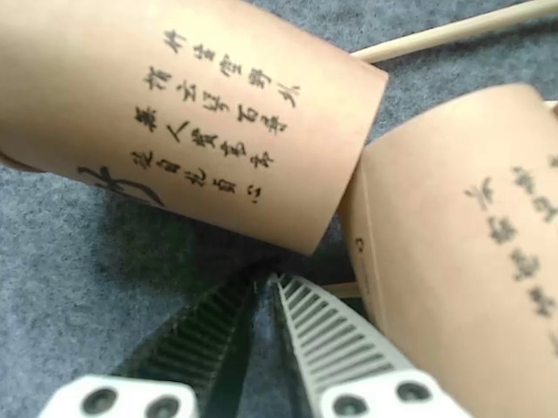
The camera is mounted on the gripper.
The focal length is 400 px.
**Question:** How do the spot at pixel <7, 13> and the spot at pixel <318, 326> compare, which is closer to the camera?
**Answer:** the spot at pixel <7, 13>

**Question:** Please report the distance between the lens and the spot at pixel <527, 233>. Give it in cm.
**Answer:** ~6.9 cm

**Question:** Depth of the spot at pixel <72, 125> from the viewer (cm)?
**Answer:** ~8.1 cm

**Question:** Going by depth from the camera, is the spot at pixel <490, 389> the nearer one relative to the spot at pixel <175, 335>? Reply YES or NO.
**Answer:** YES

